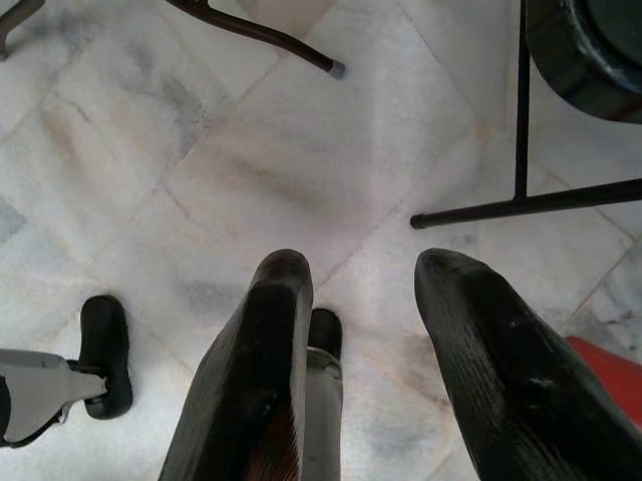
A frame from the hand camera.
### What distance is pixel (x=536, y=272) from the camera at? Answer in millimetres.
About 648 mm from the camera.

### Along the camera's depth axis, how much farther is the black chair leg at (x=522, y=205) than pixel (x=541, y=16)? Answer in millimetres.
Just about 216 mm.

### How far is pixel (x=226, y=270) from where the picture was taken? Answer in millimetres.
Roughly 661 mm from the viewpoint.

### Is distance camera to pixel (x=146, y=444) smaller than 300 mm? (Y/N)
N.

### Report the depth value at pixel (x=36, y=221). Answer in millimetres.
Looks like 686 mm.

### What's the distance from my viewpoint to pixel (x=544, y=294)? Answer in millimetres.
Maybe 645 mm.

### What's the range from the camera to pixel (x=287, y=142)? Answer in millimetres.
676 mm from the camera.

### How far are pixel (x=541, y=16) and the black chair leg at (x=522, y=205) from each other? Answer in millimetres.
Just about 260 mm.

